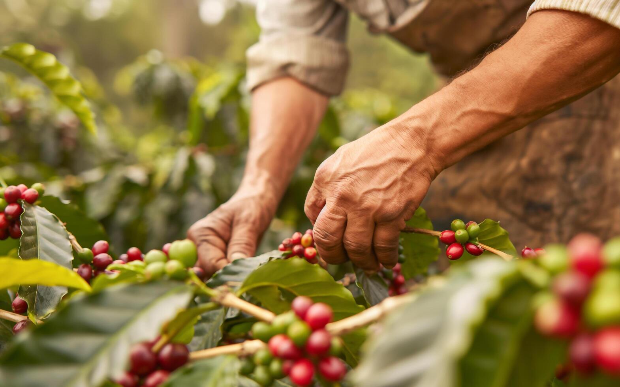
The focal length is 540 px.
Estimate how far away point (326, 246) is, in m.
0.444
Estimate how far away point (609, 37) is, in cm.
39.1
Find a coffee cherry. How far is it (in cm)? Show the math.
Pixel: (586, 254)
Edge pixels: (580, 233), (592, 277)
Apparent size = sqrt((592 - 580)^2 + (277 - 233)^2) = 46 px
Real size: about 1.7 cm
Distance = focal length * real size / apparent size = 540 * 1.7 / 46 = 20.0 cm
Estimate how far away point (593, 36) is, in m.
0.392
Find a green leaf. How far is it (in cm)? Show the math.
Pixel: (46, 250)
Edge pixels: (42, 207), (44, 316)
Apparent size = sqrt((44 - 42)^2 + (316 - 207)^2) = 109 px
Real size: about 7.6 cm
Distance = focal length * real size / apparent size = 540 * 7.6 / 109 = 37.7 cm
